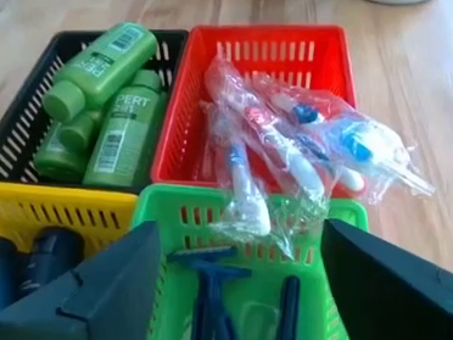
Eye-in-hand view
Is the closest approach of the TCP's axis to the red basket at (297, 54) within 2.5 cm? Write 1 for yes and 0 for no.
0
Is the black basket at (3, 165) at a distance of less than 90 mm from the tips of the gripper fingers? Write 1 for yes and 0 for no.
0
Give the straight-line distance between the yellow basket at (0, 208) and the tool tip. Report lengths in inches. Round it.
approx. 7 in
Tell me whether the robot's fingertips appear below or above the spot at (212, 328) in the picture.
above
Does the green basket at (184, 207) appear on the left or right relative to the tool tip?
left
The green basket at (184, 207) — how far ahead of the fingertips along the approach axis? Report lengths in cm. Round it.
approx. 9 cm
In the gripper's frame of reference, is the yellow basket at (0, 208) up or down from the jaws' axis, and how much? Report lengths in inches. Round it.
down by 2 in
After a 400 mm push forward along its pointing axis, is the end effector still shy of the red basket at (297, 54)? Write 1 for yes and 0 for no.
0
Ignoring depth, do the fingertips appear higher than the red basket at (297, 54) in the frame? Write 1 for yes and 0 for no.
0
